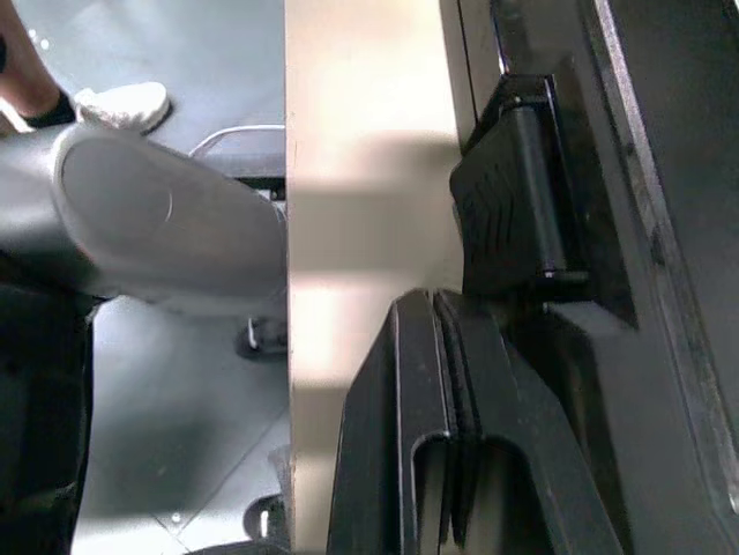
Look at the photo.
> Estimate depth: the spot at pixel (188,293).
[a] 296 millimeters
[b] 603 millimeters
[a] 296 millimeters
> How far does the spot at pixel (214,256) lie from the point of view of this shot?
[a] 430 millimeters
[b] 293 millimeters
[c] 926 millimeters
[d] 631 millimeters
[b] 293 millimeters
> Please give distance of the spot at pixel (214,256) from the spot at pixel (627,78).
[a] 133 millimeters
[b] 257 millimeters
[c] 69 millimeters
[b] 257 millimeters
